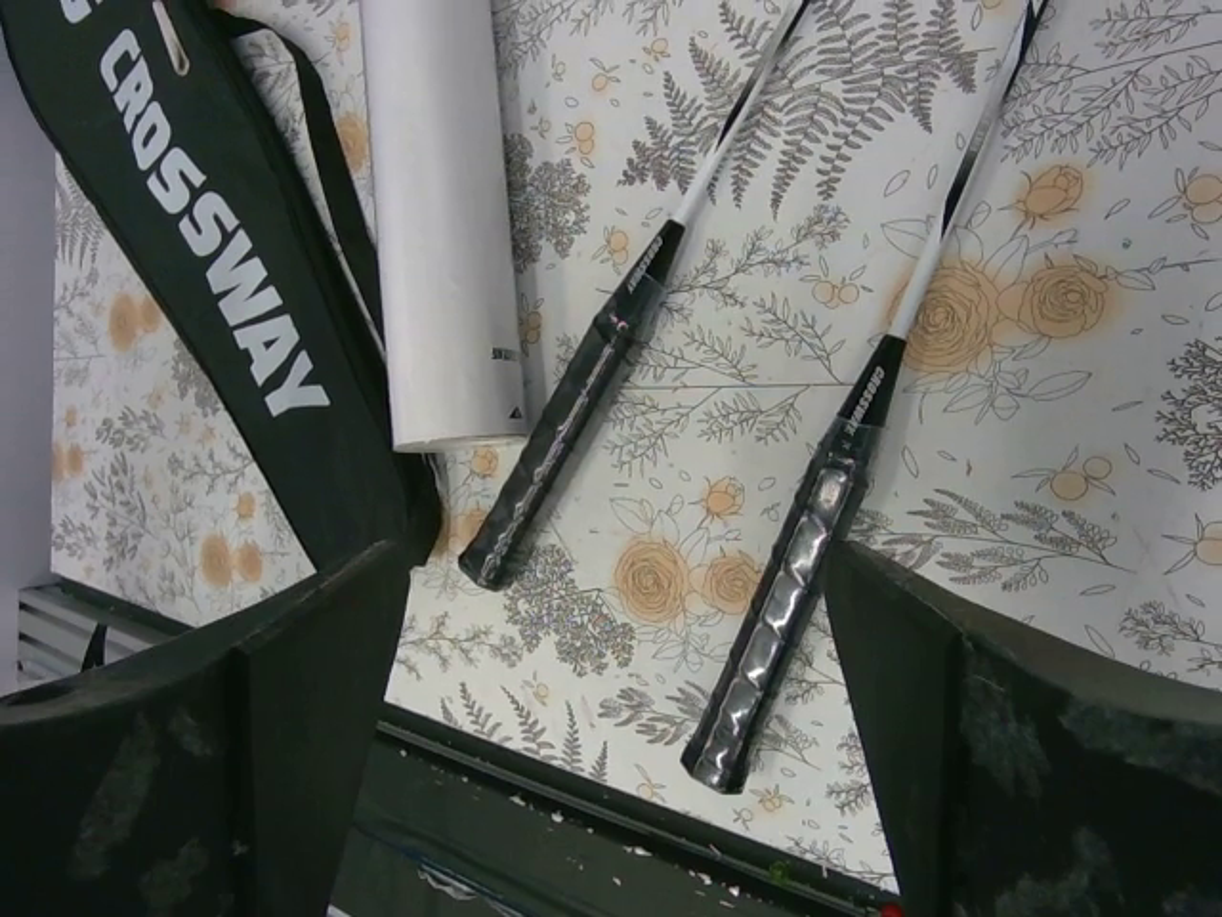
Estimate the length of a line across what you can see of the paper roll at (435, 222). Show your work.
True size ≈ 6.4 cm
Edges: (376, 227), (509, 216)
Apparent size = √((509 - 376)² + (227 - 216)²) = 133 px
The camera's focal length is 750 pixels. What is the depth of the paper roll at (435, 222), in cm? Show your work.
Distance from the camera = focal length × true size / apparent size = 750 × 6.4 / 133 = 36.1 cm
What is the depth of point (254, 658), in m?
0.091
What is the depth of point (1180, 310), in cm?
25.1
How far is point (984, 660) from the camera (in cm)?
8.7
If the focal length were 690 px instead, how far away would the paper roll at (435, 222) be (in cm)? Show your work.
Distance from the camera = focal length × true size / apparent size = 690 × 6.4 / 133 = 33.2 cm
